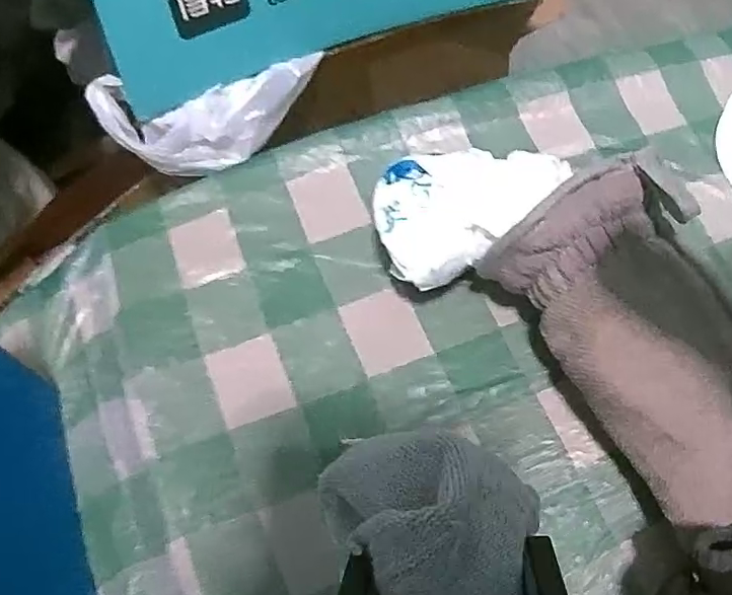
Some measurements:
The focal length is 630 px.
- For this image, determine the depth of the grey-blue sock at (440, 571). Answer in a sentence.
- I'd estimate 9.1 centimetres.
- Depth to the plastic bag at (209, 124), please. Answer in a sentence.
- The camera is 42.1 centimetres from the plastic bag at (209, 124).
- Judging from the image, how far is the grey-blue sock at (440, 571) from the white cloth at (451, 206)? Tell me briefly.
- 16.1 centimetres
- I want the depth gap: how far behind the long grey fleece sock at (665, 357) is the green checked table at (247, 338)? Tell me briefly.
- 5.8 centimetres behind.
- Can you tell if the spot at pixel (470, 588) is closer to the camera than the white cloth at (451, 206)?
- yes
- Find the depth of the spot at pixel (204, 339). Answer in a sentence.
- I'd say 25.6 centimetres.
- Which is nearest the camera out of the spot at pixel (470, 560) and the spot at pixel (146, 255)? Answer in a sentence.
- The spot at pixel (470, 560) is closer.
